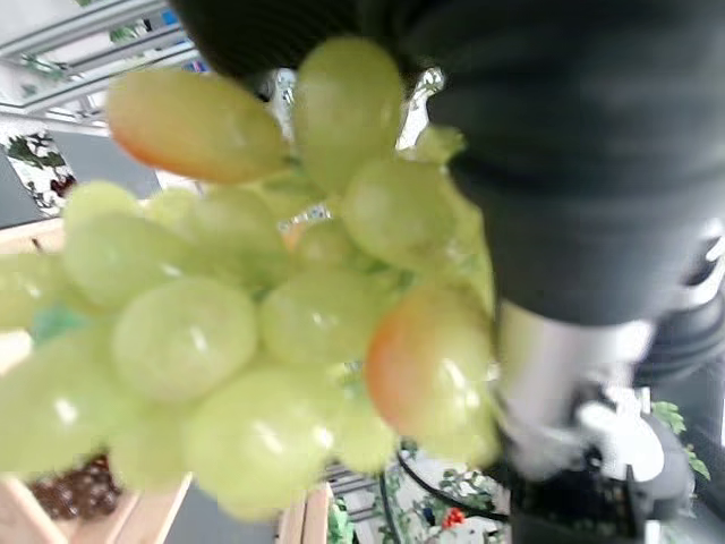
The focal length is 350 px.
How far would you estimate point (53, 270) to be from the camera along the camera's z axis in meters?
0.079

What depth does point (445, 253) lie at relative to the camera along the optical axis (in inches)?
3.24

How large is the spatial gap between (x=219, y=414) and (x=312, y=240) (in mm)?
45

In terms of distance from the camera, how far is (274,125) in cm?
8.3

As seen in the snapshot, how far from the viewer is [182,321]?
69mm

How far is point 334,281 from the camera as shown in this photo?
0.078 m

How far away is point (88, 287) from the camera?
2.98 inches

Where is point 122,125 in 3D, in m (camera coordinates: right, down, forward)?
(-0.054, -0.037, 0.077)

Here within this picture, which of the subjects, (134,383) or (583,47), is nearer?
(583,47)

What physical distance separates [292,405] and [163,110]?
0.225ft

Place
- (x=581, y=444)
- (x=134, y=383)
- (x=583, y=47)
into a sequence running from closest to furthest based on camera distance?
(x=583, y=47), (x=134, y=383), (x=581, y=444)

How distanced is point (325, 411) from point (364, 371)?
0.50 inches

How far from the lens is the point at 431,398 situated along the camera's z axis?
0.255 feet

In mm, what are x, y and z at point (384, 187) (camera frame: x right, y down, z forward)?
(3, -23, 77)

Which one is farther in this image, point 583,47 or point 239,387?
point 239,387

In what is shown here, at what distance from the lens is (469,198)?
6.5 cm

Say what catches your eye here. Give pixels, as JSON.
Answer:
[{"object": "grapes", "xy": [228, 341]}]

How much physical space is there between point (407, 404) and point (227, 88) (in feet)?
0.266
